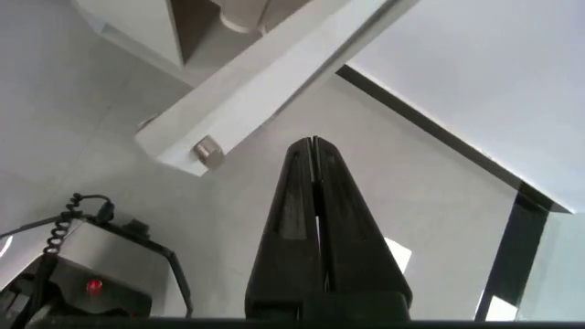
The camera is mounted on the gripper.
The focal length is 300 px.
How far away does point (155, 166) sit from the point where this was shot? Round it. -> About 85 centimetres.
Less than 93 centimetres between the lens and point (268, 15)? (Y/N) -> Y.
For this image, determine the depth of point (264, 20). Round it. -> About 56 centimetres.
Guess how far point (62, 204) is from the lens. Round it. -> About 80 centimetres.
